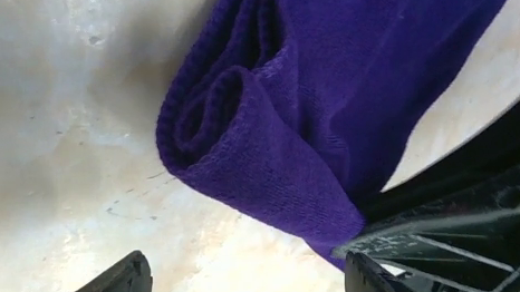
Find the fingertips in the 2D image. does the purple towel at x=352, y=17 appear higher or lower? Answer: Higher.
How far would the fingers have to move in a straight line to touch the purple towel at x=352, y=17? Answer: 102 mm.
